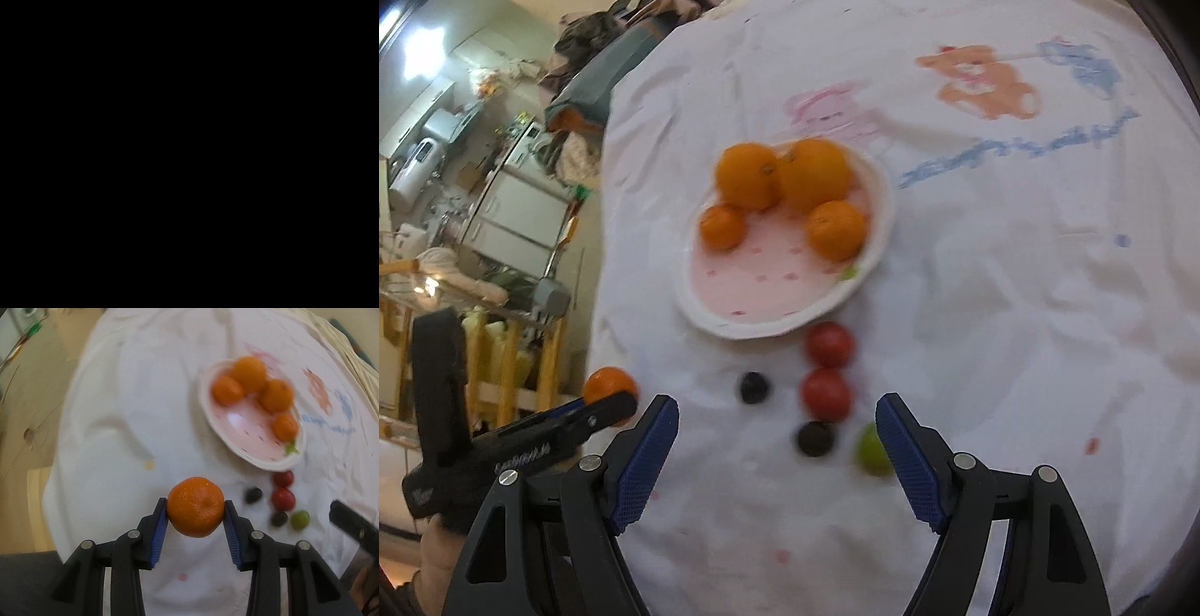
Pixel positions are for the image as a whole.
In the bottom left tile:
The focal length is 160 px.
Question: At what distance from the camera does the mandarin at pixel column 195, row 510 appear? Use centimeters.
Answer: approx. 9.7 cm

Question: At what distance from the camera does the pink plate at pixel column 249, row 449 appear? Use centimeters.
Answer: approx. 21.3 cm

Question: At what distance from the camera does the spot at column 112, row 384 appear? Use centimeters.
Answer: approx. 16.3 cm

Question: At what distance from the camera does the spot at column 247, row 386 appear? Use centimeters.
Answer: approx. 21.0 cm

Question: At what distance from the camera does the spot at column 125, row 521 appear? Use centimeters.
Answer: approx. 14.0 cm

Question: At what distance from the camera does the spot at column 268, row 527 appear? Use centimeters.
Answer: approx. 19.3 cm

